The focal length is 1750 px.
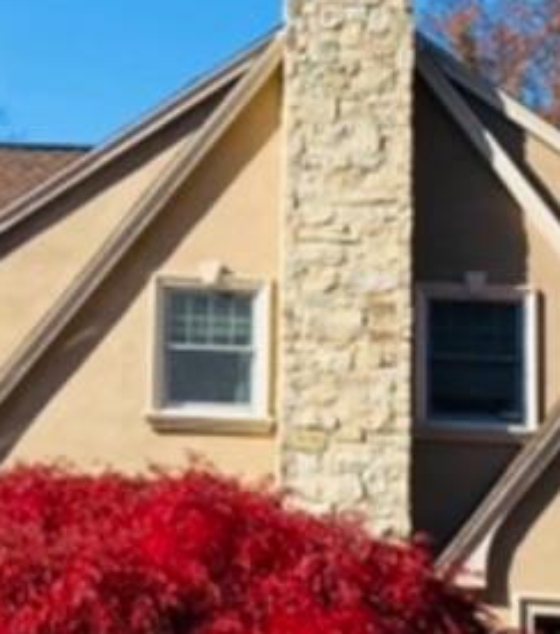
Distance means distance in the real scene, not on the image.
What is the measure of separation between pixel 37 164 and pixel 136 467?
4.79 meters

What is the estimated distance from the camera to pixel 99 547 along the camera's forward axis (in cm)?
839

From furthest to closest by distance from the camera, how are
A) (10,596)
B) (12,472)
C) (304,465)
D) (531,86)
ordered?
(531,86) > (304,465) > (12,472) > (10,596)

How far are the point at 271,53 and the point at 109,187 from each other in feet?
6.39

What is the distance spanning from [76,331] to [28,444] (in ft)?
3.59

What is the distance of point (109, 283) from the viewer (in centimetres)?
1568

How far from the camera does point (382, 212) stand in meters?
15.5

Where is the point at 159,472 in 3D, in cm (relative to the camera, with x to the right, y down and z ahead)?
(-65, 84, 944)

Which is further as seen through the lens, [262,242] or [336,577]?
[262,242]

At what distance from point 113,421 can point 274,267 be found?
2065mm

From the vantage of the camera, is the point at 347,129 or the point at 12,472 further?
the point at 347,129

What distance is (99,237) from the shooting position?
53.7ft

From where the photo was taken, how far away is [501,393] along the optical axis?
1600 cm

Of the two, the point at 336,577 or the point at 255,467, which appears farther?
the point at 255,467

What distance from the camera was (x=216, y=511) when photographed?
872 centimetres

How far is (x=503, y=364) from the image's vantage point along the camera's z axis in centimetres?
1602

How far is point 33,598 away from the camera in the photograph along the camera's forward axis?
26.9 ft

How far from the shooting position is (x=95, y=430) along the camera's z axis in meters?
15.4

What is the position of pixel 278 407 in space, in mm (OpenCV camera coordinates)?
(-10, 785, 15156)

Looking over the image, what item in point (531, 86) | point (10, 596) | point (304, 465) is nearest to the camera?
point (10, 596)

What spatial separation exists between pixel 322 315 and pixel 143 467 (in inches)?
81.0

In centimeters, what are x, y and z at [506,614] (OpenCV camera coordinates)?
(185, 243, 1423)

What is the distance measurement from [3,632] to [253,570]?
1.26 meters
